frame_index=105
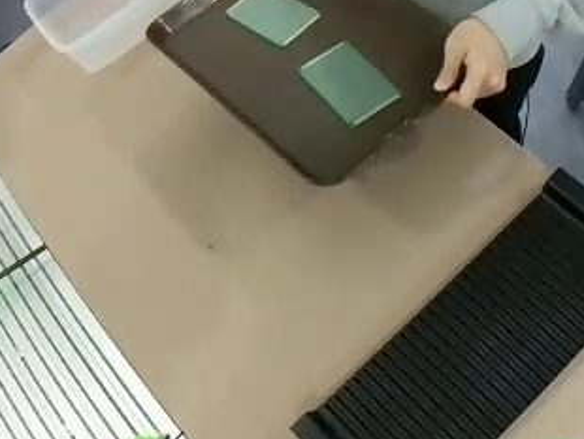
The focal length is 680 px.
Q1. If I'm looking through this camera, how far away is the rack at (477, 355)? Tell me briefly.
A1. Roughly 0.777 m from the viewpoint.

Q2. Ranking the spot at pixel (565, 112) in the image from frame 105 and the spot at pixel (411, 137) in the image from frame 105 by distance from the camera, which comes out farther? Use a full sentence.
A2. The more distant is the spot at pixel (565, 112) in the image from frame 105.

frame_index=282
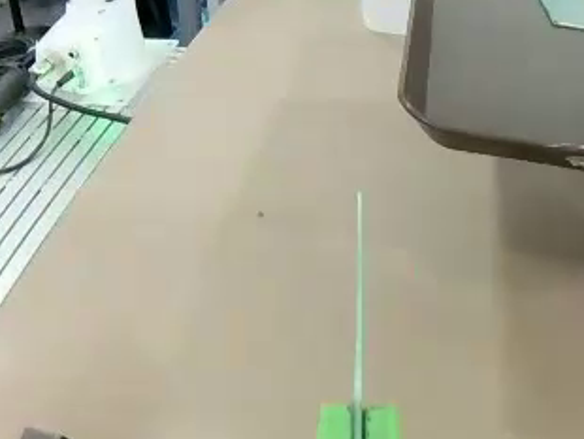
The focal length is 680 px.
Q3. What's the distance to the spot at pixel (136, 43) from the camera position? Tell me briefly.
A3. It's 1.071 m away.

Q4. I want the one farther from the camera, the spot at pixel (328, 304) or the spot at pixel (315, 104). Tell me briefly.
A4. I think the spot at pixel (315, 104).

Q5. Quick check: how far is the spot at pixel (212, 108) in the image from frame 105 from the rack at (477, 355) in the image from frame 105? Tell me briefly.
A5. About 0.543 m apart.

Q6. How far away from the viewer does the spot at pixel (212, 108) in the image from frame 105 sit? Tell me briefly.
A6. 1.028 m or so.

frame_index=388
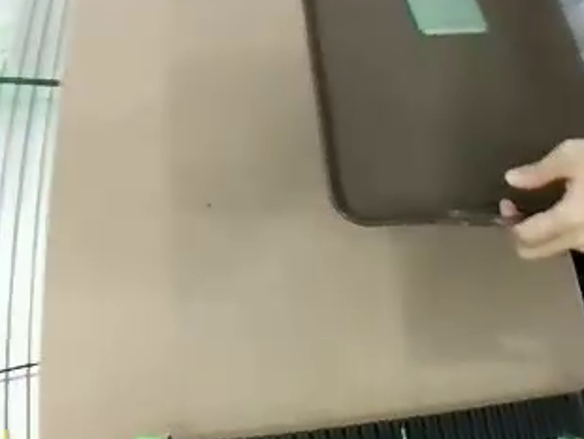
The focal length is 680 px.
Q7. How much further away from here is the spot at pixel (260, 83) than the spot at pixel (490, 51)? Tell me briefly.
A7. Roughly 0.165 m farther from the camera.

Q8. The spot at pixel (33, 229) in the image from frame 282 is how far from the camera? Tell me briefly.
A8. It's 0.810 m away.

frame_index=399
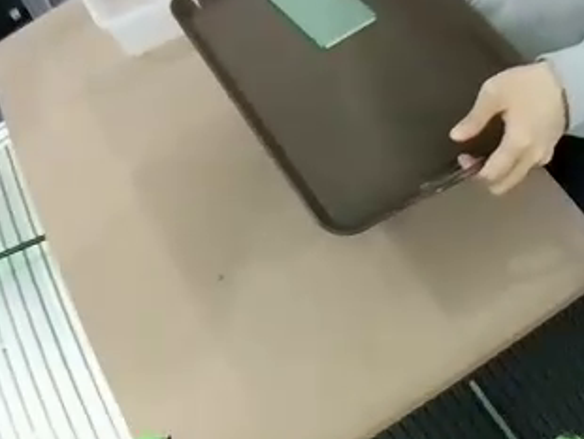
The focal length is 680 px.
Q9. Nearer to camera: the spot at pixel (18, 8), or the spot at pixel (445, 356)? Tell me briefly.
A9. Pretty sure it's the spot at pixel (445, 356).

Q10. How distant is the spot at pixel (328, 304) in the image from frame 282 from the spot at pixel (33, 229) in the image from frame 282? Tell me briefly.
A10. approx 0.465 m

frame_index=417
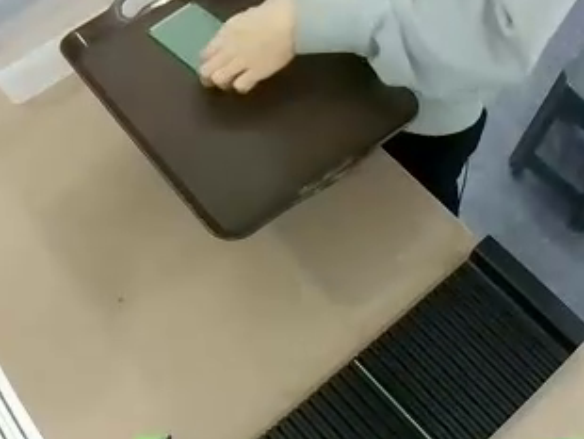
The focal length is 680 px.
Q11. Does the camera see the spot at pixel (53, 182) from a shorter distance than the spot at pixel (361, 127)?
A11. no

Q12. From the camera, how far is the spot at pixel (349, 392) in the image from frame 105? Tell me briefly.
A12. About 0.788 m.

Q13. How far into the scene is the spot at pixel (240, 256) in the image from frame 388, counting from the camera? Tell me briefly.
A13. Roughly 0.720 m.

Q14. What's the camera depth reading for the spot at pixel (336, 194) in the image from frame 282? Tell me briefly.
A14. 0.619 m from the camera.

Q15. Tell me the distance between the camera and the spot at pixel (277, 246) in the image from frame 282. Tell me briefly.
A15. 0.568 m or so.

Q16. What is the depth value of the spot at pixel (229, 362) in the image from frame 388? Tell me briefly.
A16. 0.667 m from the camera.

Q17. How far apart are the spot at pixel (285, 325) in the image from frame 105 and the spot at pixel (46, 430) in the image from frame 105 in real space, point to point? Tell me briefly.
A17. The distance is about 0.464 m.

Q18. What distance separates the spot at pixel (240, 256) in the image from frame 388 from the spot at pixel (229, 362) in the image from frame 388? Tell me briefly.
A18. roughly 0.116 m

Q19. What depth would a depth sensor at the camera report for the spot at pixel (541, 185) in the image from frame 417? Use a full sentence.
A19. The camera is 1.915 m from the spot at pixel (541, 185) in the image from frame 417.

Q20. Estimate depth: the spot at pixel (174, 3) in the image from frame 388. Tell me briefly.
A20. Around 0.885 m.

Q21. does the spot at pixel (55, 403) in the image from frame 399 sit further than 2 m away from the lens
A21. no

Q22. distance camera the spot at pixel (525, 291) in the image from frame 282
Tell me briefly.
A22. Maybe 0.516 m.

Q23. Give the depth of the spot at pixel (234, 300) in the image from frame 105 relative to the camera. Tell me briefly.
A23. 0.889 m, roughly.

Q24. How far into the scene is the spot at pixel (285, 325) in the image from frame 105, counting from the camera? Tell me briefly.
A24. 0.860 m or so.

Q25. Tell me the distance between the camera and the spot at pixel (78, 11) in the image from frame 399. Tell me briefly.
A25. About 1.086 m from the camera.

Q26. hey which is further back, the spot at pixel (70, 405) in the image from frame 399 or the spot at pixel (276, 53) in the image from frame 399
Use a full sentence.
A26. That would be the spot at pixel (70, 405) in the image from frame 399.

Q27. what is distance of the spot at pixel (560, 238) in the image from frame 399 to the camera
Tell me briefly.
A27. It's roughly 0.755 m from the lens.

